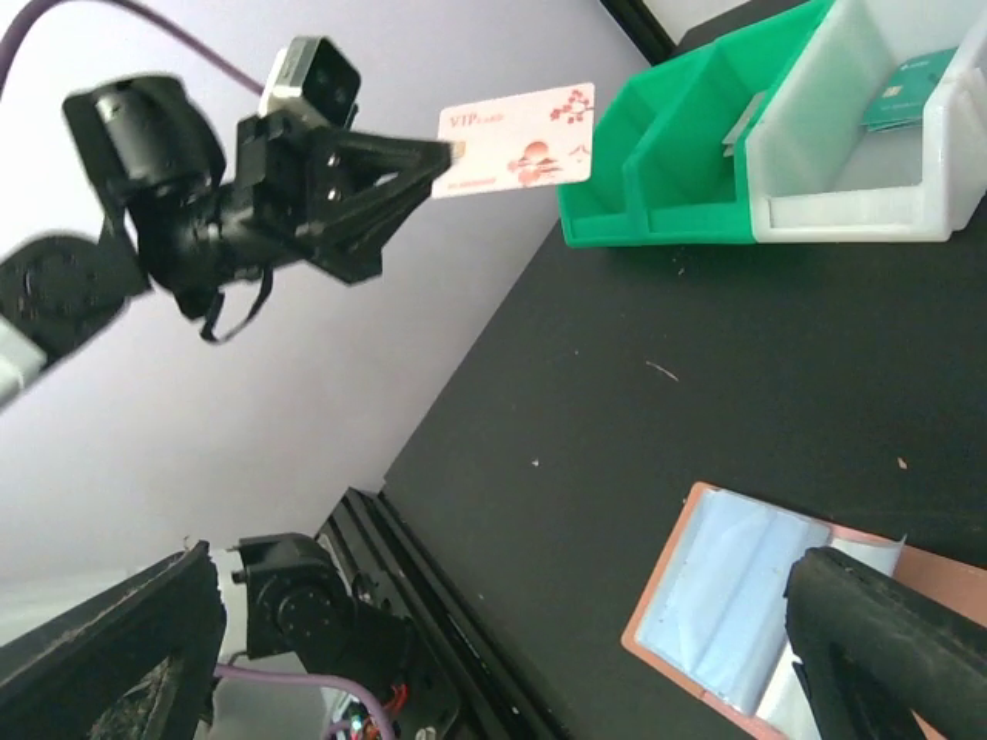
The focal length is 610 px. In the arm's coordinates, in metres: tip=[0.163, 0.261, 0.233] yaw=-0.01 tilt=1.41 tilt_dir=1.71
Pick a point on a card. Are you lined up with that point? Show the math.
Card: pixel (529, 139)
Where the gripper would land if lowered straight down: below the image
Error right in the image ≈ 0.003 m
Error up in the image ≈ 0.253 m
Image right, in the arm's axes = (cos(yaw), sin(yaw)) = (cos(-0.01), sin(-0.01)) = (1.000, -0.010)
Image up, in the arm's axes = (-sin(yaw), cos(yaw)) = (0.010, 1.000)
Move = error right × image right + error up × image up = 0.003 × (1.000, -0.010) + 0.253 × (0.010, 1.000) = (0.006, 0.253) m
New position = tip + move = (0.163, 0.261) + (0.006, 0.253) = (0.169, 0.514) m
Distance to move = √(0.006² + 0.253²) = 0.253 m
Lined up (within 0.02 m)? 0.253 ≥ 0.02, so no
